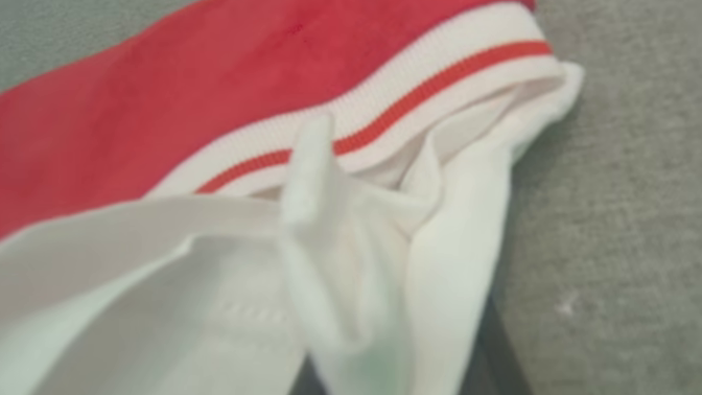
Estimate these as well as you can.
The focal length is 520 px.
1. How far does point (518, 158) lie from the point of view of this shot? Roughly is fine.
The camera is 9 cm from point (518, 158).
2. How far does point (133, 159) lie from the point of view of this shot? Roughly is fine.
The camera is 11 cm from point (133, 159).
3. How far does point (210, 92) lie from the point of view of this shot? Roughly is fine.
The camera is 11 cm from point (210, 92).
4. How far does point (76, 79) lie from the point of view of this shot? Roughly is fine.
The camera is 14 cm from point (76, 79).
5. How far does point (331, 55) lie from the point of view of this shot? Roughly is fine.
The camera is 10 cm from point (331, 55).
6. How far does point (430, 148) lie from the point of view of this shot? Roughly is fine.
The camera is 9 cm from point (430, 148).
